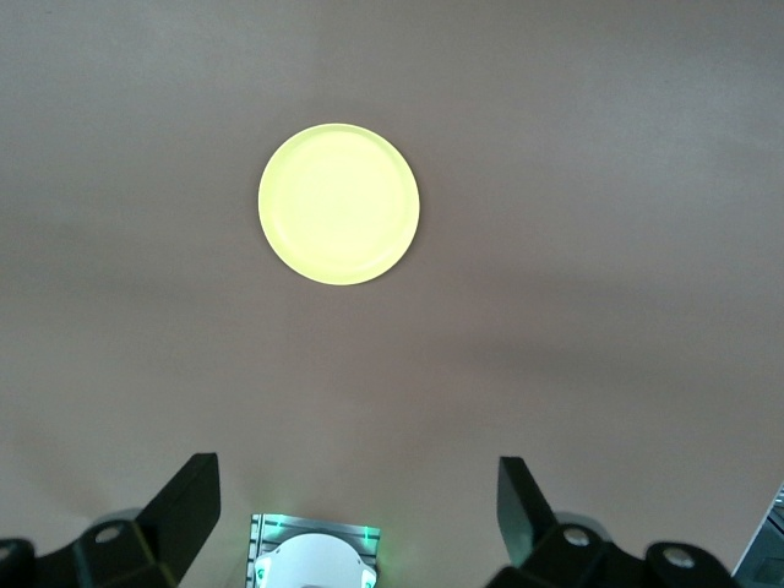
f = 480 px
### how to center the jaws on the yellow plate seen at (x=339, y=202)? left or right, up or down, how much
Move 5.0cm left and 12.3cm up.

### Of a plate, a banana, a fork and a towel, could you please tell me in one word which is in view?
Plate

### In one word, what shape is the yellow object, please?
Round

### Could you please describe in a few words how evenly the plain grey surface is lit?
Unevenly, with soft shadows

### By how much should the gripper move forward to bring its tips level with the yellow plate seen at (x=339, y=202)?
Approximately 41.4cm.

